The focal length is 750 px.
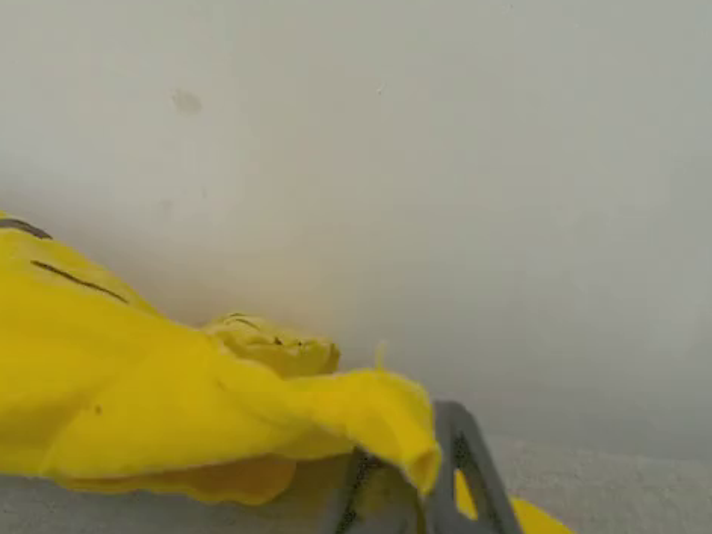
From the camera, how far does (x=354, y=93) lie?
262 millimetres

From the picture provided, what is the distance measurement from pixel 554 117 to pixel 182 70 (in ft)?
0.423

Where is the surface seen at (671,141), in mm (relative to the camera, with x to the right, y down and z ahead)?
(106, -42, 246)

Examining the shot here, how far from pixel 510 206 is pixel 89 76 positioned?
0.157 meters

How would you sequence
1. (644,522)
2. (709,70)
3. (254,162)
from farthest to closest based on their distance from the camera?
(254,162)
(709,70)
(644,522)

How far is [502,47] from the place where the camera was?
0.794 ft

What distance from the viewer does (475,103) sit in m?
0.254

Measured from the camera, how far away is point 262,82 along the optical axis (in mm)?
267

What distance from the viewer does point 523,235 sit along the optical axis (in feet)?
0.912

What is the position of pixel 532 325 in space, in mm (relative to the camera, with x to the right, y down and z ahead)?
(72, 24, 301)

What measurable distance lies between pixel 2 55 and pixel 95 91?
3.5 centimetres

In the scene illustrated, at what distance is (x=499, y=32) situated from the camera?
240mm

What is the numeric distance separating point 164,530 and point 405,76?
15.9 cm

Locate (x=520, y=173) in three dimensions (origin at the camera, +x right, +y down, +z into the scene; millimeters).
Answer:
(58, -33, 265)

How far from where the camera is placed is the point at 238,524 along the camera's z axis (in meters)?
0.198

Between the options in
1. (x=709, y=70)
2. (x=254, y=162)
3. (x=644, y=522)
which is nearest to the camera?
(x=644, y=522)

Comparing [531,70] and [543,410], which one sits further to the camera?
[543,410]

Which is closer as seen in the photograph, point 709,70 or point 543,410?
point 709,70

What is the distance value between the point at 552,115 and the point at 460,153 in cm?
3.5

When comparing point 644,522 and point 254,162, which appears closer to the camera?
point 644,522

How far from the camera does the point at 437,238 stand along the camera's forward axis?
0.287 metres

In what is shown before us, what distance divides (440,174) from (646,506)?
136mm

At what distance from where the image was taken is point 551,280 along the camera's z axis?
28.7 centimetres
